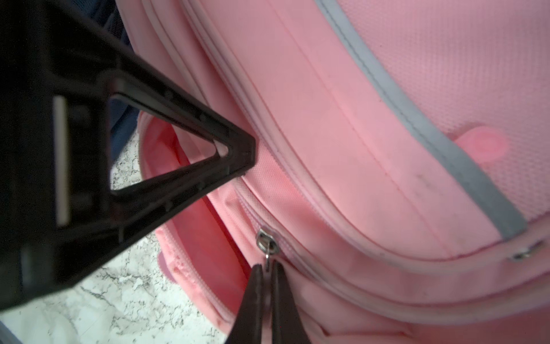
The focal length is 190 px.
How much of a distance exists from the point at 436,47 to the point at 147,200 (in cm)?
11.4

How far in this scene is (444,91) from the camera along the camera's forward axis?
0.07 m

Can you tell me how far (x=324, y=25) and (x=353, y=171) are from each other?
0.06 metres

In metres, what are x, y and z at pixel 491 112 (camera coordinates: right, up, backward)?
(0.077, 0.018, -0.066)

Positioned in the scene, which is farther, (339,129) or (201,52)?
(201,52)

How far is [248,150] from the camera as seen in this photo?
0.09 metres

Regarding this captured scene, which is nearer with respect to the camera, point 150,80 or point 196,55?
point 150,80

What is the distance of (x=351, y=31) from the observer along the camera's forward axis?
0.08 m

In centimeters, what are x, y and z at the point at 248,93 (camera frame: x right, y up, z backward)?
(-1.0, 3.2, -8.8)

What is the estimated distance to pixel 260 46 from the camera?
0.09 metres

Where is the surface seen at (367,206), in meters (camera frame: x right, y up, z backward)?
(0.041, -0.015, -0.081)

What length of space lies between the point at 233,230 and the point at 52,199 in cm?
7.7

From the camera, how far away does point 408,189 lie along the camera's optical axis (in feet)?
0.24

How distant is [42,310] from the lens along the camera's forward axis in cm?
20.0

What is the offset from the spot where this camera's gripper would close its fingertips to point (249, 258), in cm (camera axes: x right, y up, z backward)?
(-1.2, 0.4, -1.3)

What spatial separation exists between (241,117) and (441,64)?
0.272ft

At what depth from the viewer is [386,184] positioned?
77 mm

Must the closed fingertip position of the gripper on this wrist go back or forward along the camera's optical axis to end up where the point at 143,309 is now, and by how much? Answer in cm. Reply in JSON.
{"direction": "forward", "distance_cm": 7.7}

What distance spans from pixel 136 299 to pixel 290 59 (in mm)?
223

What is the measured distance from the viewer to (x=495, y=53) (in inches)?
2.61

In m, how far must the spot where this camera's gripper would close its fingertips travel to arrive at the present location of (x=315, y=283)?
0.02

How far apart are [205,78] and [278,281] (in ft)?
0.31

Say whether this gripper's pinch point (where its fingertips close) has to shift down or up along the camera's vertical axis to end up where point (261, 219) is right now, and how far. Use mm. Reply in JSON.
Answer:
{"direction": "up", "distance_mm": 27}

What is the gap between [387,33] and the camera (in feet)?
0.25

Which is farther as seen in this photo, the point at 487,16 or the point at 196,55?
the point at 196,55
